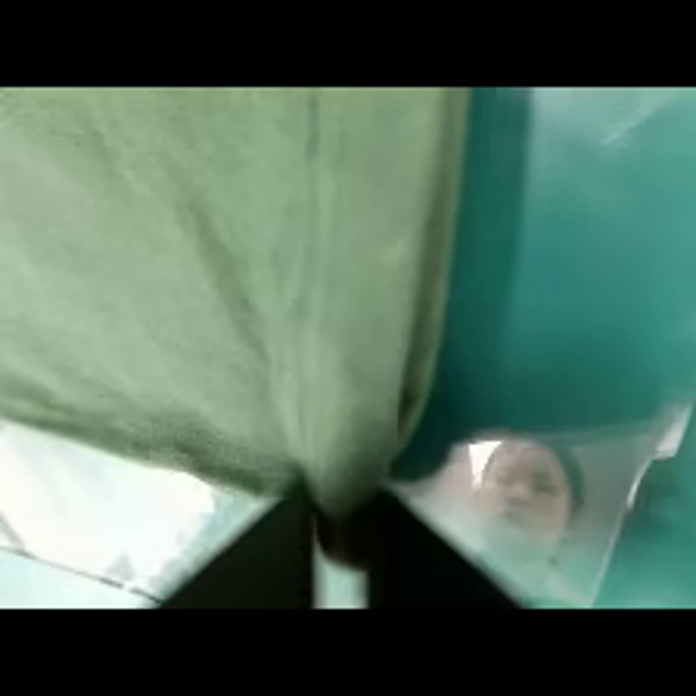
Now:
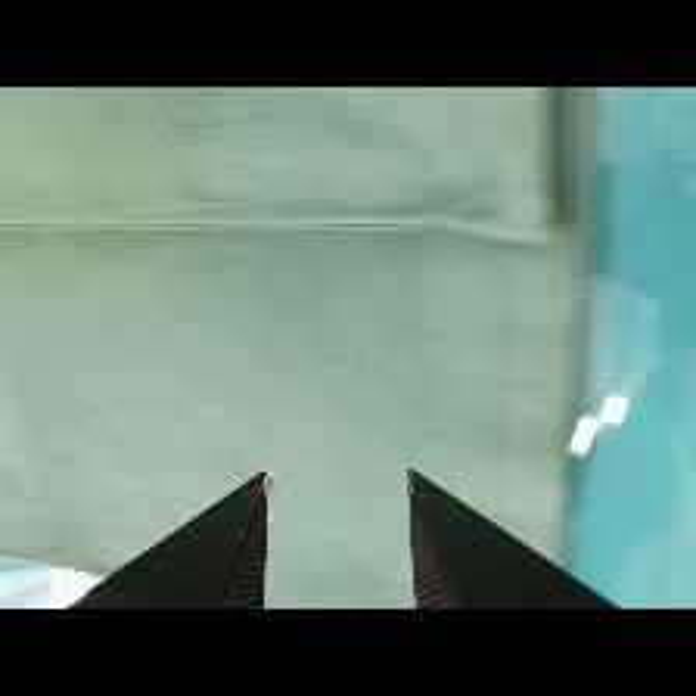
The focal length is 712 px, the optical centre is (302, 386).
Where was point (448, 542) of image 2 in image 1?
on the gripper
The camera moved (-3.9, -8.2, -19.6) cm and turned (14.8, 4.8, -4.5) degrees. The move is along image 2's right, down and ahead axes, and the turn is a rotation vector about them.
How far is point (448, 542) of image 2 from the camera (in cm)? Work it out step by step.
Same point in image 1: it moves with the camera, so can't triangulate
Estimated depth ≈ 13.1 cm
